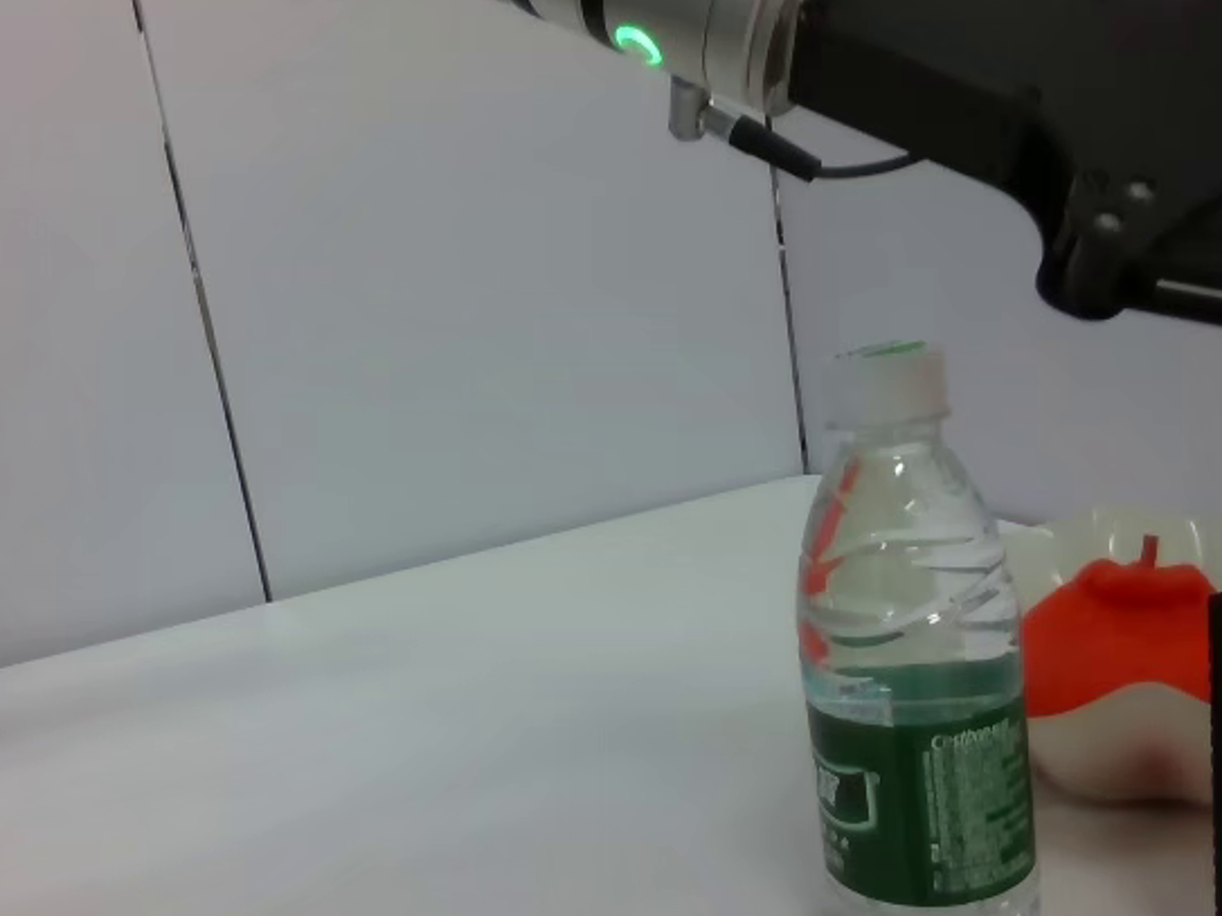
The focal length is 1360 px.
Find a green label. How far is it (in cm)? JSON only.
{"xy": [926, 818], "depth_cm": 37.7}
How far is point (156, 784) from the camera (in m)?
0.623
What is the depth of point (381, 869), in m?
0.510
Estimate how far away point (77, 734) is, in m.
0.702
